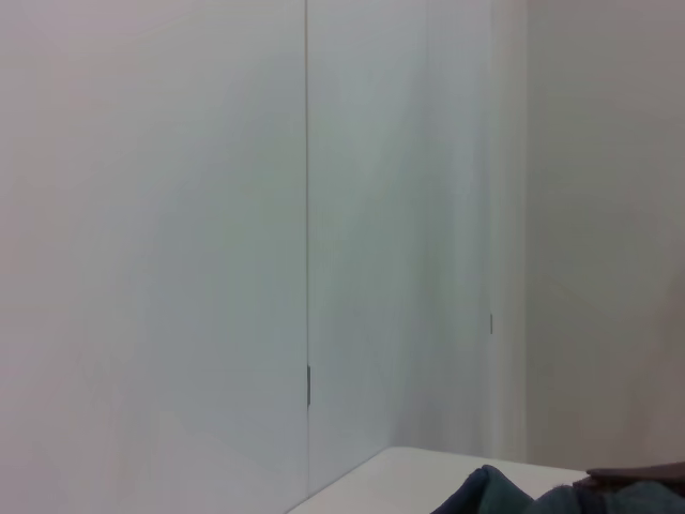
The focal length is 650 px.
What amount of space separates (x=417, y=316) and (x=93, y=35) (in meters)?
0.67

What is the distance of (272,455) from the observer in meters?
0.66

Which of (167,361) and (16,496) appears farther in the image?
(167,361)

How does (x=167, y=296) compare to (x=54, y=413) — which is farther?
(x=167, y=296)

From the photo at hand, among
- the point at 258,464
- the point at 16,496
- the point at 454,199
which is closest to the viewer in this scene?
the point at 16,496

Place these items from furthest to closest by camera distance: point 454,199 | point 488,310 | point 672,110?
point 672,110 → point 488,310 → point 454,199

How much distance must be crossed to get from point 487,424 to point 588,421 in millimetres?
433

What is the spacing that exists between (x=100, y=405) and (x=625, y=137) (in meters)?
1.50

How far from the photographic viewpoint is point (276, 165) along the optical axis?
25.94 inches

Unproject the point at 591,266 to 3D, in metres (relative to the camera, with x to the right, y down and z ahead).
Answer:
(0.640, 0.015, 1.642)

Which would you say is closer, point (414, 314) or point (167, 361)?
point (167, 361)

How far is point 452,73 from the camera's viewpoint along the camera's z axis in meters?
1.14

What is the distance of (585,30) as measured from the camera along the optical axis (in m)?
1.64

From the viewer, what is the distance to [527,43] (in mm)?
1687

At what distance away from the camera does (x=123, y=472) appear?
48.6 centimetres

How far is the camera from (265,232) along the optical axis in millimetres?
642

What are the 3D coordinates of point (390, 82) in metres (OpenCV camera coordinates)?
(0.076, -0.247, 0.908)

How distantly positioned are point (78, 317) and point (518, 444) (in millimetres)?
1387

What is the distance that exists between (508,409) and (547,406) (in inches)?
8.62

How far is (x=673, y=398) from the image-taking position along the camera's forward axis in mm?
1577

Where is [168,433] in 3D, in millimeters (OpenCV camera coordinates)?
(-134, 139, 527)

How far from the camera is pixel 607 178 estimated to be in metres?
1.62

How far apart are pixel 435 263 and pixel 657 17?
38.68 inches
